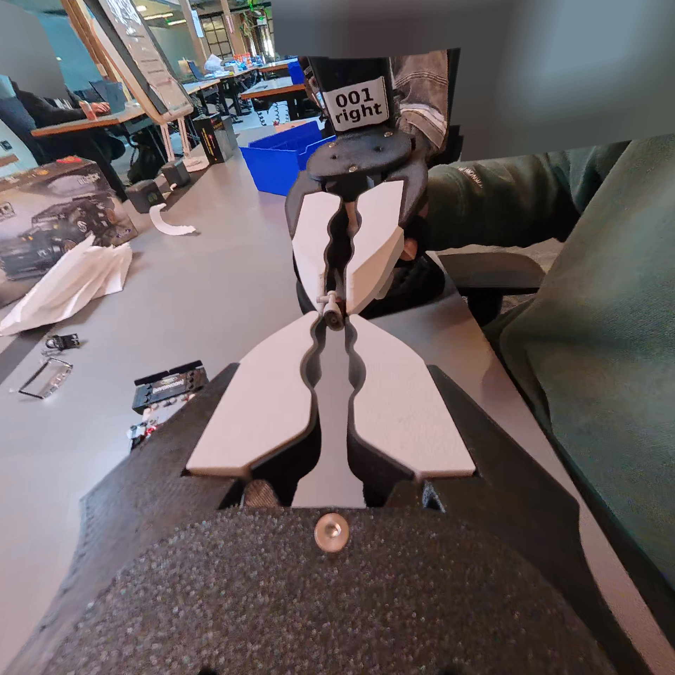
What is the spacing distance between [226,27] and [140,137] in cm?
353.5

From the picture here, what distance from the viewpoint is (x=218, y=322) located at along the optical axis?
0.370 m

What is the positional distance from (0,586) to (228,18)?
7.521 meters

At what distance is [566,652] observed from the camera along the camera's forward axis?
3.8 centimetres

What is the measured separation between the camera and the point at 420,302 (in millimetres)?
340

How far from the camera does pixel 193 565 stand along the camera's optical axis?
4.5cm

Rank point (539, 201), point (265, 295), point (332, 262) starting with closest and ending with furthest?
point (332, 262)
point (539, 201)
point (265, 295)

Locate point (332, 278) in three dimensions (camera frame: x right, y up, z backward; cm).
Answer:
(-0.3, 3.2, -15.5)

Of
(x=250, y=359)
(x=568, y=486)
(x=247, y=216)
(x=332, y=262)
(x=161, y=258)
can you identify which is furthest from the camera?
(x=247, y=216)

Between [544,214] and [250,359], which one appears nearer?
[250,359]

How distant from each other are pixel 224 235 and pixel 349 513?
601 millimetres

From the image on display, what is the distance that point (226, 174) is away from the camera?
0.912 meters

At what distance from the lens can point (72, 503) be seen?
231 mm

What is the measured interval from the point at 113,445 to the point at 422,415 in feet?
1.011

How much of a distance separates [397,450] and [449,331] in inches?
10.39

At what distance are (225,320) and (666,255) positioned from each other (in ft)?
1.278

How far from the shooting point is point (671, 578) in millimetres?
140

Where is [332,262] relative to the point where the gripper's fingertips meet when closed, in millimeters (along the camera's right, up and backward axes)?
(-2, 34, -22)

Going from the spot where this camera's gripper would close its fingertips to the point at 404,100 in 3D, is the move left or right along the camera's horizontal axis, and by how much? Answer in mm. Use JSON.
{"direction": "right", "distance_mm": 191}

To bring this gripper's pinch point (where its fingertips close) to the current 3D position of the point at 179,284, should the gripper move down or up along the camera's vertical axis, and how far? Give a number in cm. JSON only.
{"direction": "up", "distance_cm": 7.5}

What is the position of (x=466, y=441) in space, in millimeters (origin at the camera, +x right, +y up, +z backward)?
(32, -26, -70)

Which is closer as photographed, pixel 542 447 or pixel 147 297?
pixel 542 447

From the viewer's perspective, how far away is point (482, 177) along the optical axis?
10.88 inches

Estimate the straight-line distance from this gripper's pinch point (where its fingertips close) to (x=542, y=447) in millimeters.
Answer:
193

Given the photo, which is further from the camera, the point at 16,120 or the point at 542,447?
the point at 16,120

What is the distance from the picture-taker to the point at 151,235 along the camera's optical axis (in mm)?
608

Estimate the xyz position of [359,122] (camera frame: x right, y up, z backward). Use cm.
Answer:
(1.6, 15.2, -20.0)
